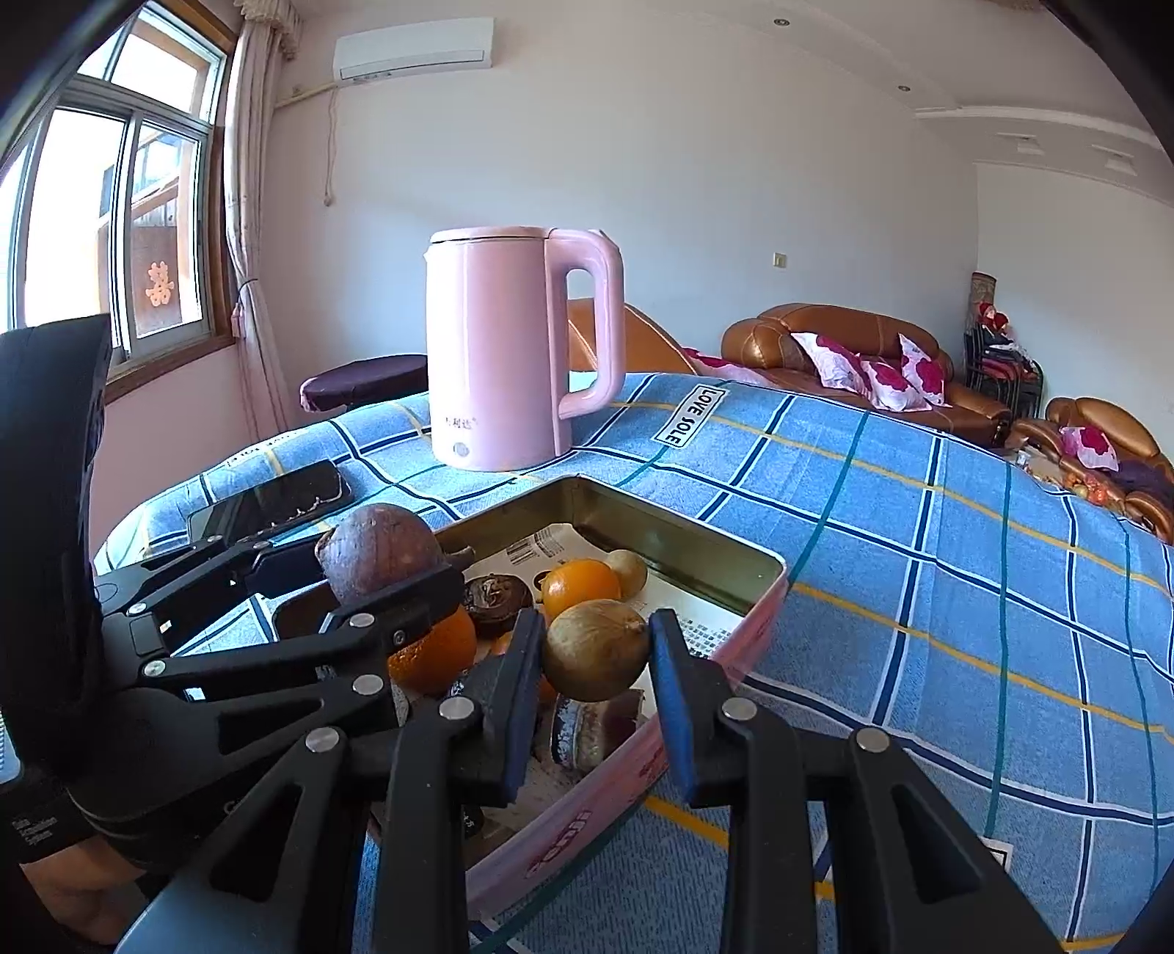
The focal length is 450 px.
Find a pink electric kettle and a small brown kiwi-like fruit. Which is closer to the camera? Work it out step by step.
Pink electric kettle: at (503, 405), depth ≈ 37.4 cm
Small brown kiwi-like fruit: at (596, 643), depth ≈ 10.4 cm
Compare the depths: 10.4 < 37.4
Closer to the camera: small brown kiwi-like fruit
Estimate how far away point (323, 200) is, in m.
1.531
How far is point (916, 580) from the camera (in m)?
0.239
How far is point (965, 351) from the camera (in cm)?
267.1
